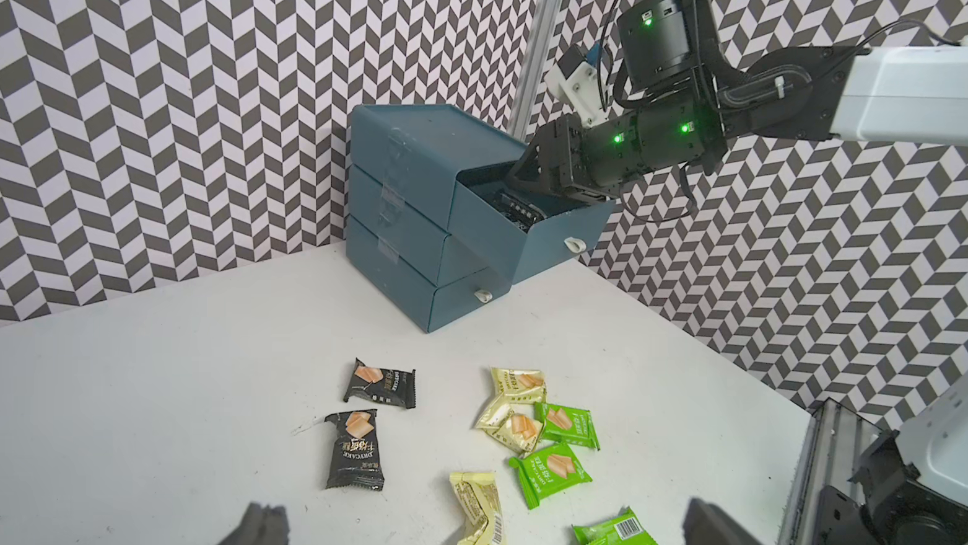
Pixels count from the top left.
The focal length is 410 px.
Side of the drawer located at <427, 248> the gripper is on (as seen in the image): right
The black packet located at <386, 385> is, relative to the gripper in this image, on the left.
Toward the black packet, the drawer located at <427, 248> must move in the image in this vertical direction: down.
